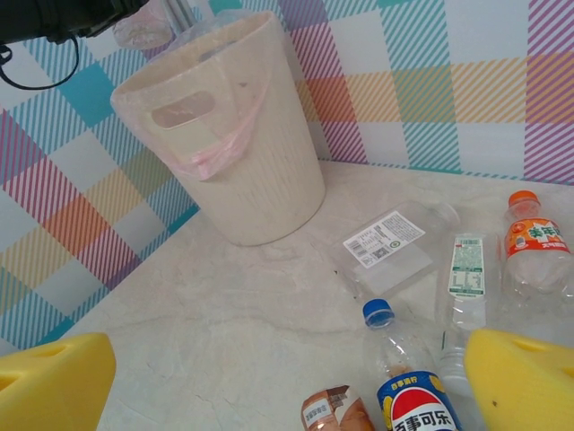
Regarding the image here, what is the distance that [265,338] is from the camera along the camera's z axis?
454mm

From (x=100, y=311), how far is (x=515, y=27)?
2.454ft

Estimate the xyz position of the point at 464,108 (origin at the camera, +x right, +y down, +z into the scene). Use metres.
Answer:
(0.256, -0.153, 0.494)

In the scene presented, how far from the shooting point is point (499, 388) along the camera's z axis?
7.9 cm

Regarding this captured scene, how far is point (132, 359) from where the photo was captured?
1.690 feet

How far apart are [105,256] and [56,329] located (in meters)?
0.16

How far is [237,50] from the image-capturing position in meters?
0.42

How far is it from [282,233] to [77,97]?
1.458ft

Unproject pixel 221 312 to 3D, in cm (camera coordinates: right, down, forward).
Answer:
(-9.0, 14.2, 51.9)

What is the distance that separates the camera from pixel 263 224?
573mm

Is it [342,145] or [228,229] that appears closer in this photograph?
[228,229]

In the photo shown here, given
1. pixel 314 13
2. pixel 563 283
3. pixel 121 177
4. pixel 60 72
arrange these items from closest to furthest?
pixel 563 283
pixel 314 13
pixel 60 72
pixel 121 177

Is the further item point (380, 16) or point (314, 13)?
point (314, 13)

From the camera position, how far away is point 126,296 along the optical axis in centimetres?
63.9

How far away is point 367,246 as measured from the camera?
43.7cm

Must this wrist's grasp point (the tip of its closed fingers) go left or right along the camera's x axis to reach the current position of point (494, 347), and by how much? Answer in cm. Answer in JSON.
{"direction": "right", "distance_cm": 4.7}

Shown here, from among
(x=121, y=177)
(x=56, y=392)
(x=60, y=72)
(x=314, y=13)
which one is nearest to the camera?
(x=56, y=392)

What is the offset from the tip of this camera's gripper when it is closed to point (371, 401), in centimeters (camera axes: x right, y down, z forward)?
(8.7, 14.9, 25.5)

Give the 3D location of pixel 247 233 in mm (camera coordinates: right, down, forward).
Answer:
(-60, 29, 591)

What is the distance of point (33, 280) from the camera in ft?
2.09

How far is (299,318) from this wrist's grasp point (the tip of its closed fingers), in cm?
37.9

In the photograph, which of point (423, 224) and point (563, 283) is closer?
point (563, 283)

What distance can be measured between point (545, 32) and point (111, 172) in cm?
71.2

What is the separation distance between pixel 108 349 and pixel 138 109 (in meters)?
0.42

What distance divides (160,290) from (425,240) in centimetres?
44.3

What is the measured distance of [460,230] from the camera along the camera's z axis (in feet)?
1.53

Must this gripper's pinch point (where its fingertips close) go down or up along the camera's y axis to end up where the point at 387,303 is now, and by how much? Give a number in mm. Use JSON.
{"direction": "down", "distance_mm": 59}
